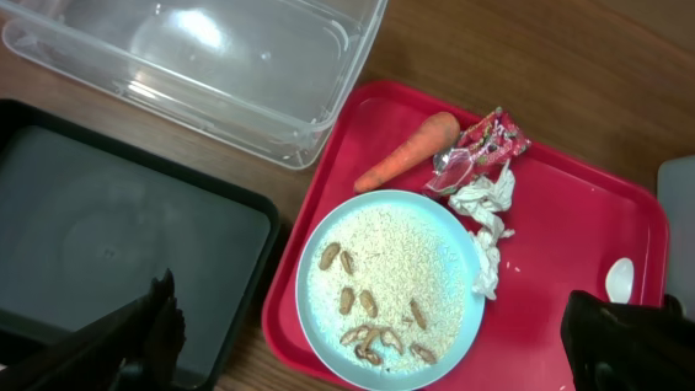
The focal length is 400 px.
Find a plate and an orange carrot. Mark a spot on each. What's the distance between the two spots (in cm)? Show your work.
Plate: at (405, 199), depth ~ 40.2 cm
Orange carrot: at (436, 134), depth ~ 41.2 cm
Gap in the image plane ~ 7.4 cm
Depth gap = 41.2 - 40.2 = 1.0 cm
Distance = sqrt(gap in the image plane**2 + depth gap**2) = sqrt(7.4**2 + 1.0**2) = 7.5 cm
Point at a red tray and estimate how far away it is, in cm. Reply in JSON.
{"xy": [586, 219], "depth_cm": 46.1}
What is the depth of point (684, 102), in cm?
54.2
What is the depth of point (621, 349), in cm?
7.3
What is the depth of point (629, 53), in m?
0.542
